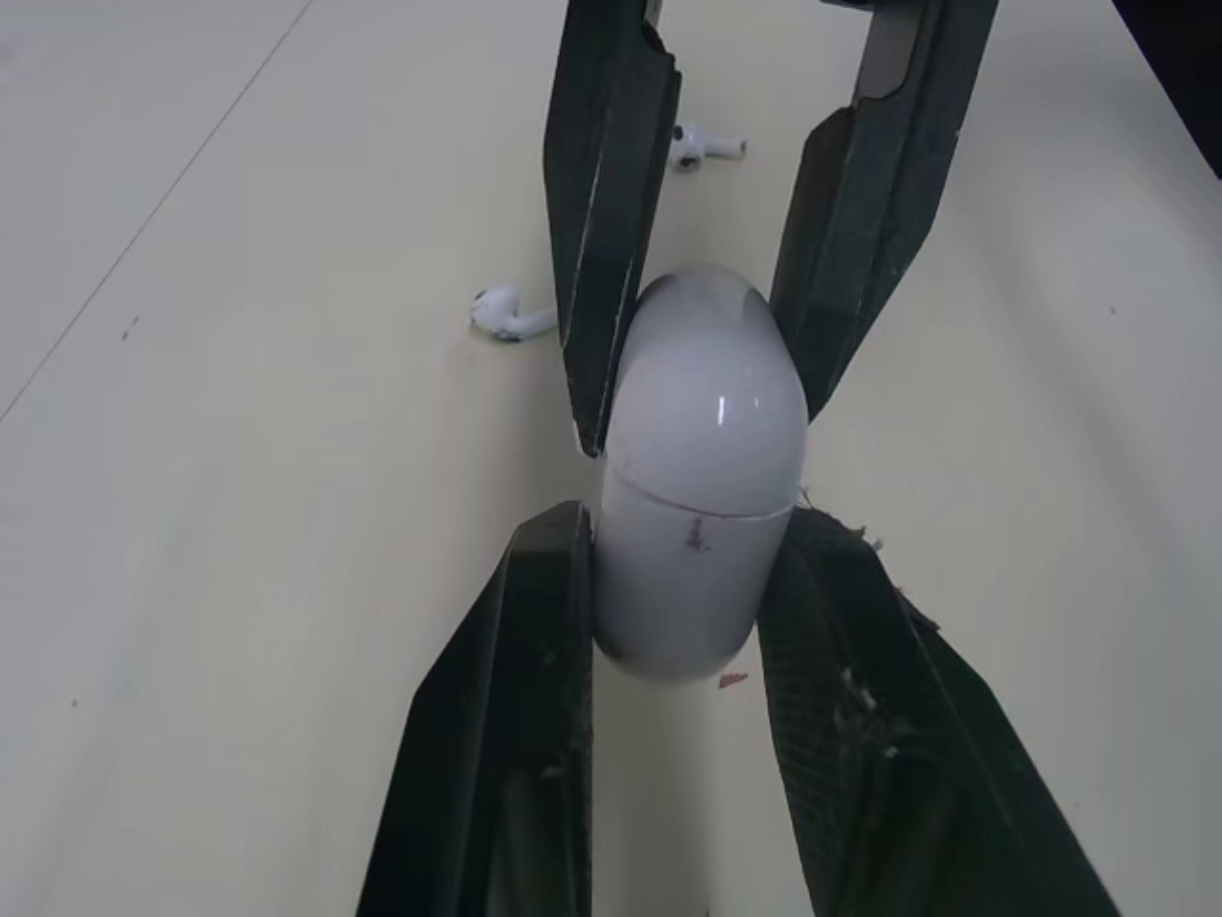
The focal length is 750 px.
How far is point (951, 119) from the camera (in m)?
0.089
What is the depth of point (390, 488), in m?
0.209
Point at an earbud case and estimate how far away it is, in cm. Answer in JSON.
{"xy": [695, 478], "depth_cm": 7.3}
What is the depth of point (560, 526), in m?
0.081
